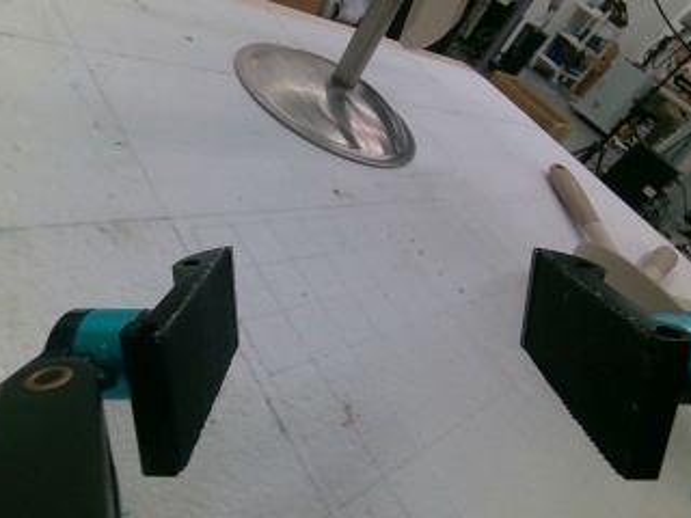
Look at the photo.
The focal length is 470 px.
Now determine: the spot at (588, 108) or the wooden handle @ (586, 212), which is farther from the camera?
the spot at (588, 108)
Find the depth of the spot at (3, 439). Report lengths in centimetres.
~5.1cm
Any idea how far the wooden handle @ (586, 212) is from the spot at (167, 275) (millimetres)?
~397mm
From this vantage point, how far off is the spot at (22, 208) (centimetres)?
~16.0cm
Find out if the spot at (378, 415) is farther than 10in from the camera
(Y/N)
N
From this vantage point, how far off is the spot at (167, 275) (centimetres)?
~17.1cm
